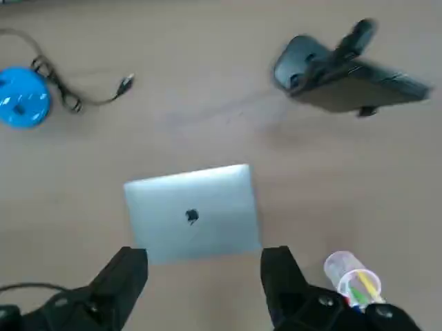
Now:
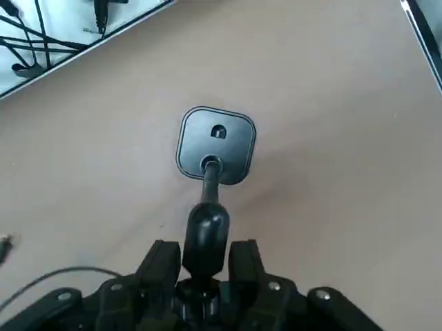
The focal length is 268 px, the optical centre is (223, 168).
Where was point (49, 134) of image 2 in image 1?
[190, 15]
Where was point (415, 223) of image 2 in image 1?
[423, 187]
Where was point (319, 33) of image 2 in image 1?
[414, 15]
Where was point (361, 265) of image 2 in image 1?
[371, 201]
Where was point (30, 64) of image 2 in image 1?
out of view
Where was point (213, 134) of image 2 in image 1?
[307, 59]
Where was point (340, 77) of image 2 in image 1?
[415, 55]
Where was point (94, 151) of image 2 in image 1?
[217, 40]
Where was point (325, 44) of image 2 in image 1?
[415, 25]
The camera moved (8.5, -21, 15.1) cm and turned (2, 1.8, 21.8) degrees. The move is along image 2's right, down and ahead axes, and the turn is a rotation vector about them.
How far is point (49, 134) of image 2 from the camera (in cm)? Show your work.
Match in image 1: (190, 15)
Lens distortion: small
With the camera's turn undone = (190, 15) rotated by (-2, -1.8, -21.8) degrees = (130, 50)
Parallax in y = 50 - 134 = -84 px
Pixels from centre = 50 - 168 = -118 px
Depth = (focal length * move down - pixels from centre * move ahead) / parallax = (268 * (-21) - (-118) * 15.1) / (-84) = (-5628 - (-1781.8)) / (-84) = -3846.2 / (-84) = 45.8 cm
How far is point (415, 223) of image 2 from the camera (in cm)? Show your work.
Match in image 1: (423, 187)
Lens distortion: small
With the camera's turn undone = (423, 187) rotated by (-2, -1.8, -21.8) degrees = (405, 123)
Parallax in y = 123 - 223 = -100 px
Pixels from centre = 123 - 168 = -45 px
Depth = (focal length * move down - pixels from centre * move ahead) / parallax = (268 * (-21) - (-45) * 15.1) / (-100) = (-5628 - (-679.5)) / (-100) = -4948.5 / (-100) = 49.5 cm
